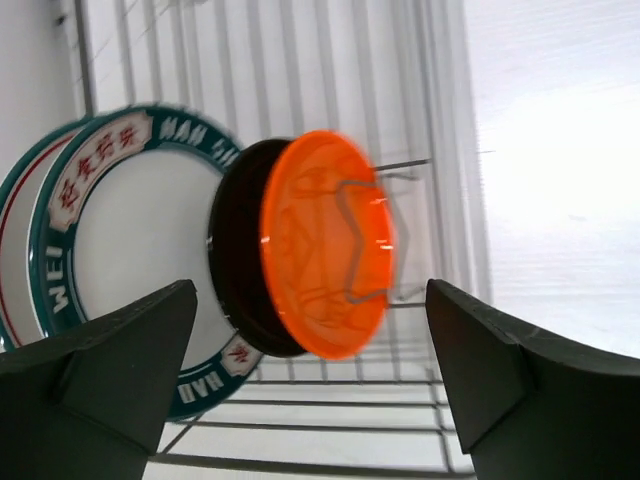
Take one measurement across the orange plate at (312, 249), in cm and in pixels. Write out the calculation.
True span ≈ 14.1 cm
Edges: (321, 131), (331, 359)
Apparent span = √((331 - 321)² + (359 - 131)²) = 228 px
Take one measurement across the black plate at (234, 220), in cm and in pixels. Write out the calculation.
True span ≈ 12.2 cm
Edges: (245, 149), (260, 350)
Apparent span = √((260 - 245)² + (350 - 149)²) = 202 px
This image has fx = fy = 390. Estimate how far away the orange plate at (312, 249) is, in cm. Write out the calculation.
Depth = focal length × true span / apparent span = 390 × 14.1 / 228 = 24.1 cm
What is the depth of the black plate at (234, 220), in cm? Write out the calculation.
Depth = focal length × true span / apparent span = 390 × 12.2 / 202 = 23.6 cm
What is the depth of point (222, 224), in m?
0.221
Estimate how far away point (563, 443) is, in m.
0.065
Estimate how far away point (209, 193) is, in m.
0.289
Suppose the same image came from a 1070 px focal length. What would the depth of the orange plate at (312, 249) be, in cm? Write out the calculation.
Depth = focal length × true span / apparent span = 1070 × 14.1 / 228 = 66.2 cm
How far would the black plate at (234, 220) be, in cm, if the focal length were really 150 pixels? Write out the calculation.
Depth = focal length × true span / apparent span = 150 × 12.2 / 202 = 9.1 cm
